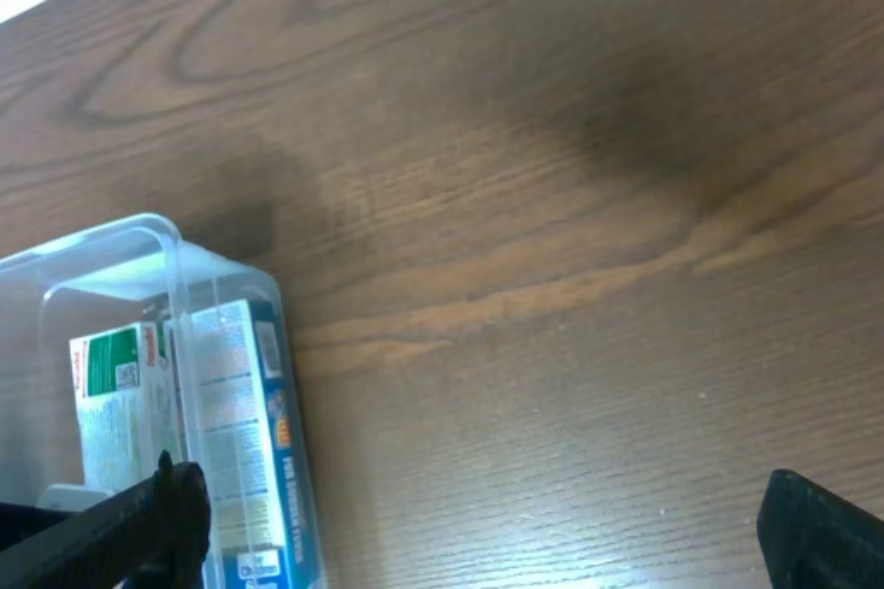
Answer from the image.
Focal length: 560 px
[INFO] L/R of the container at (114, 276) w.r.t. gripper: left
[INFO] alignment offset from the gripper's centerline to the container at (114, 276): left by 0.194 meters; down by 0.034 meters
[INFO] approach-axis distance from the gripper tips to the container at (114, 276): 0.198 meters
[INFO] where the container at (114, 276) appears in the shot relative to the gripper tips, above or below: above
